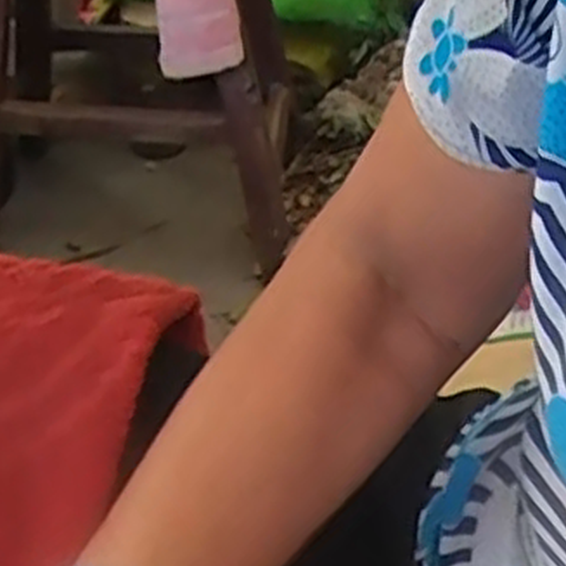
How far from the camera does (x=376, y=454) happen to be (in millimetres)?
365

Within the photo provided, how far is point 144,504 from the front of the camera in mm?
340

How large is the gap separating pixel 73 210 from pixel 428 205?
2.882 feet

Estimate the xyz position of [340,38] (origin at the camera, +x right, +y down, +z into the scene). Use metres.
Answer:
(0.073, -0.310, 1.252)

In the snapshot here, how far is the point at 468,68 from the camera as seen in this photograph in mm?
291

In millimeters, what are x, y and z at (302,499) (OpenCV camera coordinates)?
(7, 74, 344)

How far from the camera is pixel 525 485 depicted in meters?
0.364

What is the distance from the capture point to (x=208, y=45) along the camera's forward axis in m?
0.835

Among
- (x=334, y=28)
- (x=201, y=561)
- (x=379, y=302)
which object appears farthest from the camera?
(x=334, y=28)

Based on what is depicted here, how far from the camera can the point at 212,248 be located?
1.165 metres

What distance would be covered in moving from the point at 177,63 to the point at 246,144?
0.489 feet

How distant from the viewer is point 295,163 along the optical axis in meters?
1.177

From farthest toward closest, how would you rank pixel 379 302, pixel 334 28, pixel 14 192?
pixel 334 28 > pixel 14 192 > pixel 379 302

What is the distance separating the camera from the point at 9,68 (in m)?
1.027

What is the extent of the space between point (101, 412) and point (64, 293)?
0.188 ft

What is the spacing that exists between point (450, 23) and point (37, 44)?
0.852 metres

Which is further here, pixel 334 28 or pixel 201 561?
pixel 334 28

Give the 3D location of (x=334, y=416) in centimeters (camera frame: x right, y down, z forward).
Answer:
(1.8, 4.7, 35.2)

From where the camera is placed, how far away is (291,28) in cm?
122.2

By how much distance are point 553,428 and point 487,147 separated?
8.7 centimetres

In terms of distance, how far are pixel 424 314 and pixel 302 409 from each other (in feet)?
0.191

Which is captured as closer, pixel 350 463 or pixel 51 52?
pixel 350 463
